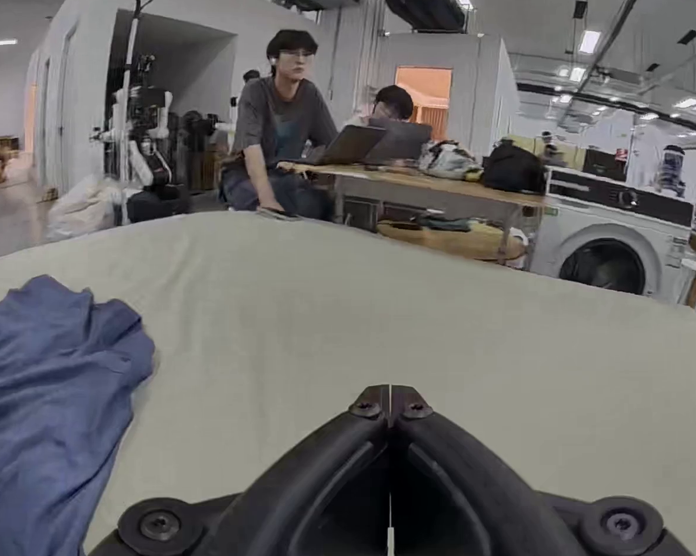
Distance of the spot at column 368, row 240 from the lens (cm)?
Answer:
The depth is 100.6 cm.
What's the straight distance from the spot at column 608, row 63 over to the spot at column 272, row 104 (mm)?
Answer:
I get 8427 mm.
